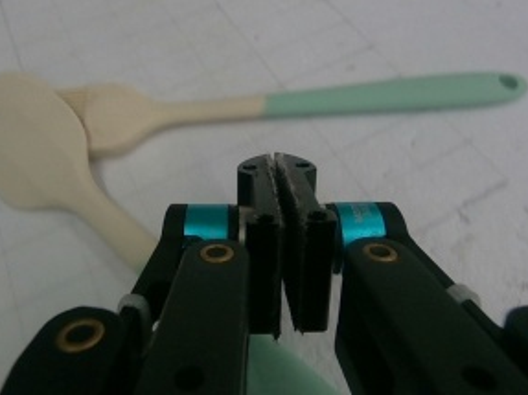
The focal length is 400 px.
From this vantage point, how far off is the green handle at (449,90)?
A: 223 millimeters B: 156 millimeters C: 320 millimeters
B

how long is the thing, the green handle at (449,90)
A: 105 millimeters B: 172 millimeters
A

